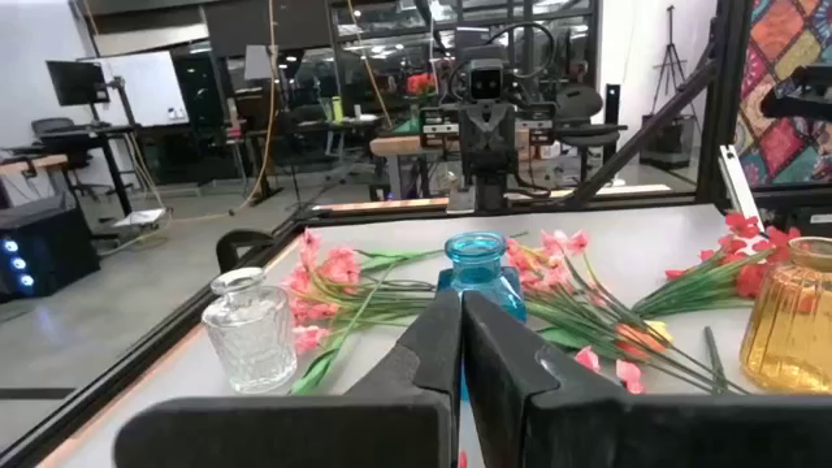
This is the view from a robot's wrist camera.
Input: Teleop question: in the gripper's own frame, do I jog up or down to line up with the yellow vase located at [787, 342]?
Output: Down
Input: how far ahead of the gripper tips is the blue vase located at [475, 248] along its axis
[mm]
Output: 191 millimeters
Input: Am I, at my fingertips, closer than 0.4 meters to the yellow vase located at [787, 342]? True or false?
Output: True
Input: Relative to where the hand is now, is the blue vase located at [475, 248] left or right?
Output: Right
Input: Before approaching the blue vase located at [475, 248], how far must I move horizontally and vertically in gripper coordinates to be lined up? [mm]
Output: Right by 29 millimeters, then down by 57 millimeters
